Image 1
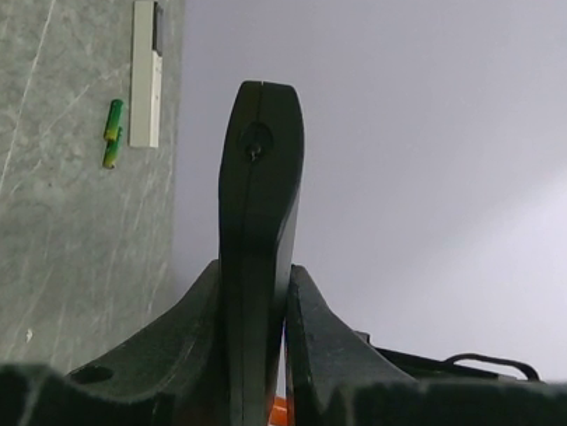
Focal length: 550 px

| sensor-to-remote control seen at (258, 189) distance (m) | 0.086 |
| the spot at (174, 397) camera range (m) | 0.062 |
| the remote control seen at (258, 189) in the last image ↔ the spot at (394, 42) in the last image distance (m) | 0.810 |
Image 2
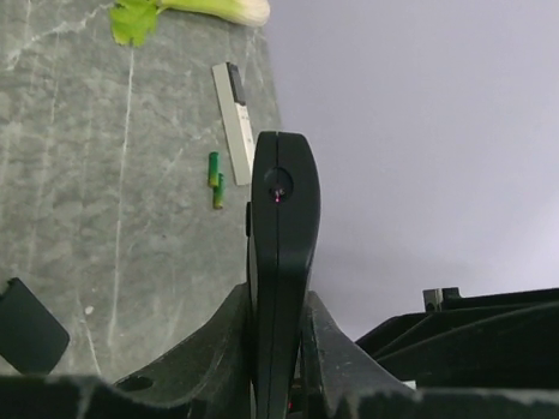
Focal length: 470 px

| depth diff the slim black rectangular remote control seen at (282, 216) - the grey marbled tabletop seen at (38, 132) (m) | -0.242 |
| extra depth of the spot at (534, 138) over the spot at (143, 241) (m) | 0.315 |
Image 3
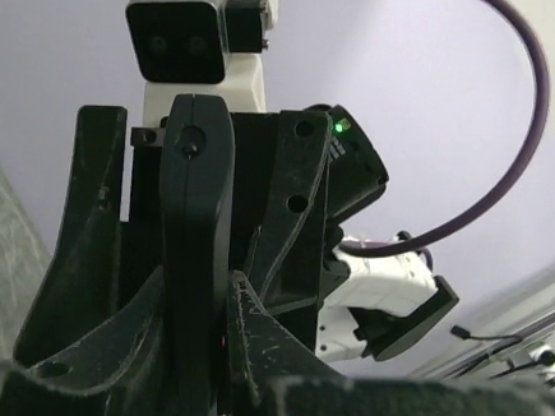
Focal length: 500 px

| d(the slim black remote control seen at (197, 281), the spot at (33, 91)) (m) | 0.809 |
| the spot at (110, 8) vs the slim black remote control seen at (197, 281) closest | slim black remote control seen at (197, 281) |
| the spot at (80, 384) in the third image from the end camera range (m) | 0.069 |
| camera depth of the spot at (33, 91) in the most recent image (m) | 0.779 |
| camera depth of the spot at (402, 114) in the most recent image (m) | 0.860 |
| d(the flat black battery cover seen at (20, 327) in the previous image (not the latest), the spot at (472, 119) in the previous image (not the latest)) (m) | 0.699 |
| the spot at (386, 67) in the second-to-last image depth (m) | 0.799 |
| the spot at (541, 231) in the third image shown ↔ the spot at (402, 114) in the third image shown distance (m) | 0.336 |
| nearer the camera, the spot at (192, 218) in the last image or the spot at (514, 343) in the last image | spot at (192, 218) in the last image |
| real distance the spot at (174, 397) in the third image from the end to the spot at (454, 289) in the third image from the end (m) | 0.826 |
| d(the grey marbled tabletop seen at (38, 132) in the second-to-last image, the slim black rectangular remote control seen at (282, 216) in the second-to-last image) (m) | 0.297 |
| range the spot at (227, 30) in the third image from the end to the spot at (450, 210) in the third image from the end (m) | 0.438 |
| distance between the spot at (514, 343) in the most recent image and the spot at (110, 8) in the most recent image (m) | 0.872 |
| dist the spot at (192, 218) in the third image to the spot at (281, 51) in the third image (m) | 0.785 |
